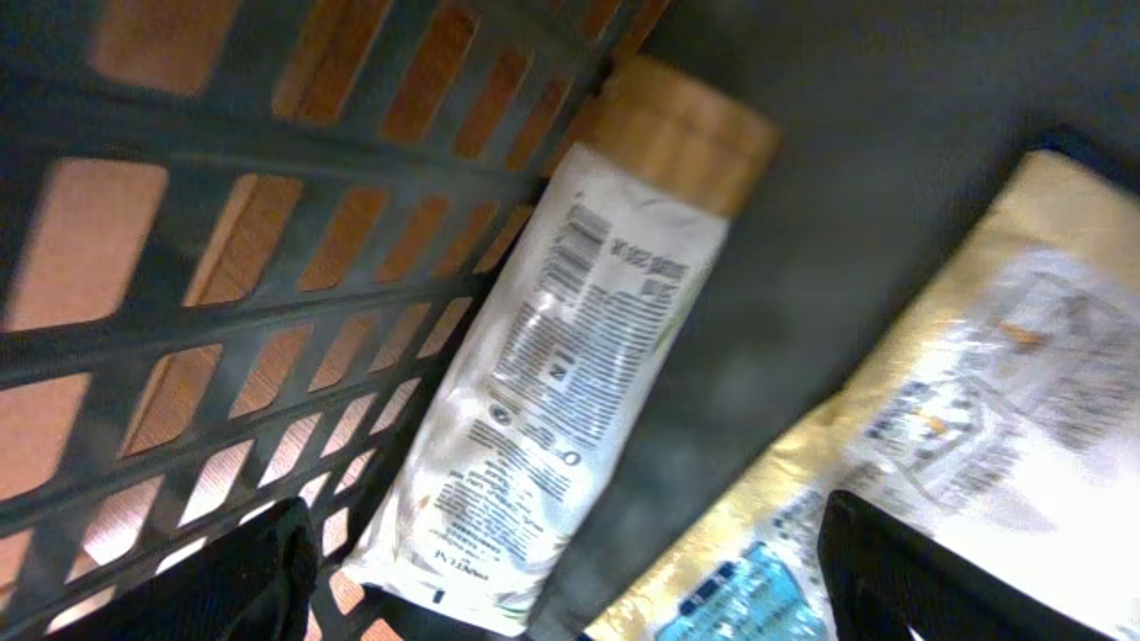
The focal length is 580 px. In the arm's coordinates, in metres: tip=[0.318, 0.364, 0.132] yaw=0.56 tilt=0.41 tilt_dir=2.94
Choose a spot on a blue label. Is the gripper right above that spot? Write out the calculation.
Blue label: pixel (756, 599)
Spot straight below the gripper: (647, 399)
Gap right in the image ≈ 0.034 m
Gap up in the image ≈ -0.072 m
Image right, in the arm's axes = (cos(yaw), sin(yaw)) = (cos(0.56), sin(0.56)) = (0.847, 0.531)
Image up, in the arm's axes = (-sin(yaw), cos(yaw)) = (-0.531, 0.847)
Move = gap right × image right + gap up × image up = 0.034 × (0.847, 0.531) + (-0.072) × (-0.531, 0.847) = (0.067, -0.043) m
New position = tip + move = (0.318, 0.364) + (0.067, -0.043) = (0.385, 0.321) m
Distance to move = √(0.067² + (-0.043)²) = 0.080 m
Lined up (within 0.02 m)? 0.080 ≥ 0.02, so no
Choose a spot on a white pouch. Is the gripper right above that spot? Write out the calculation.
White pouch: pixel (570, 373)
Spot straight below the gripper: (647, 399)
Gap right in the image ≈ -0.020 m
Gap up in the image ≈ 0.007 m
Image right, in the arm's axes = (cos(yaw), sin(yaw)) = (cos(0.56), sin(0.56)) = (0.847, 0.531)
Image up, in the arm's axes = (-sin(yaw), cos(yaw)) = (-0.531, 0.847)
Move = gap right × image right + gap up × image up = -0.020 × (0.847, 0.531) + 0.007 × (-0.531, 0.847) = (-0.021, -0.005) m
New position = tip + move = (0.318, 0.364) + (-0.021, -0.005) = (0.297, 0.359) m
Distance to move = √((-0.021)² + (-0.005)²) = 0.022 m
Lined up (within 0.02 m)? 0.022 ≥ 0.02, so no
